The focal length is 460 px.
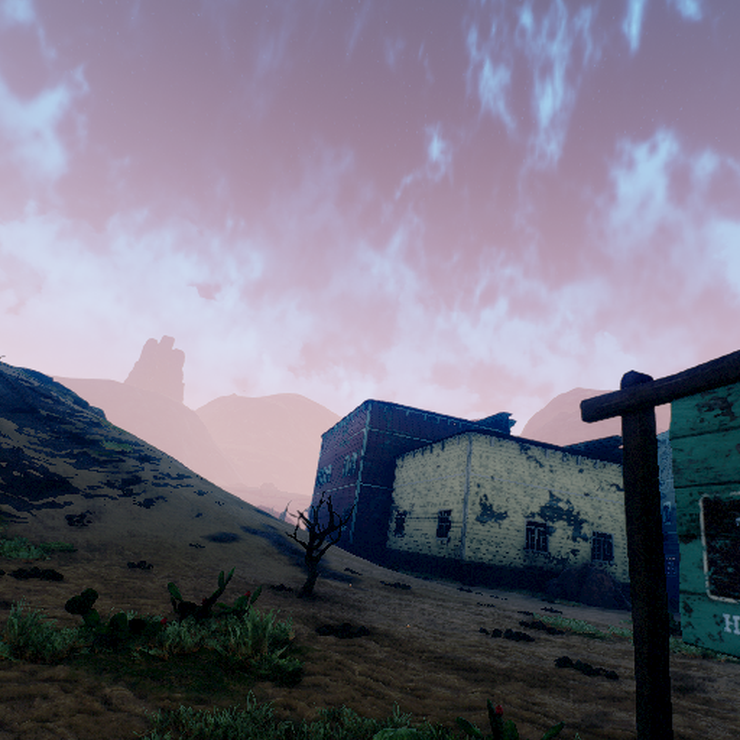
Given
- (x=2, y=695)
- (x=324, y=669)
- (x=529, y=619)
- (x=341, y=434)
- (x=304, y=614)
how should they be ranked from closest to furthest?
(x=2, y=695) → (x=324, y=669) → (x=304, y=614) → (x=529, y=619) → (x=341, y=434)

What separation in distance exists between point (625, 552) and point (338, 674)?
81.5 feet

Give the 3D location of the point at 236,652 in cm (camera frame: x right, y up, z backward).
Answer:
(-119, -254, -402)

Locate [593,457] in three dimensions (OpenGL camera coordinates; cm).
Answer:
(1197, -476, -2447)

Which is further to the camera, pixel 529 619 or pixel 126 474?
pixel 126 474

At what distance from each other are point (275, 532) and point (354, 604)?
8899 mm

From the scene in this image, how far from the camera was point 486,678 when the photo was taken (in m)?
4.60

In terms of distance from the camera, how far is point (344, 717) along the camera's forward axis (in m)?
2.84

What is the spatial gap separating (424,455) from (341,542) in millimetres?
9849

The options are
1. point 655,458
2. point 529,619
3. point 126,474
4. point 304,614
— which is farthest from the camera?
point 126,474

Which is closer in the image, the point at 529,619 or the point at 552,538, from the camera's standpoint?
the point at 529,619

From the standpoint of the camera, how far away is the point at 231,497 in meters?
19.9

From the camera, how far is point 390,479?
32832 mm

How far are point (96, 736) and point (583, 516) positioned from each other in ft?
82.6

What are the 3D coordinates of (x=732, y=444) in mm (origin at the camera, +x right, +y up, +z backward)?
(1594, -334, -2009)

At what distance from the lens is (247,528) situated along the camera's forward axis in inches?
628

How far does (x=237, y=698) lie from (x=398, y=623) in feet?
14.9

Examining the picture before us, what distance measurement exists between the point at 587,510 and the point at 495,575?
21.1 feet

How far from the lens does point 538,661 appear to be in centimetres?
569

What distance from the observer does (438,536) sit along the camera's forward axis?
925 inches

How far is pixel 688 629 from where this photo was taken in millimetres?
1969

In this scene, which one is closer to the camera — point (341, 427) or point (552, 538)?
point (552, 538)

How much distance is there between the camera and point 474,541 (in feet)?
69.6
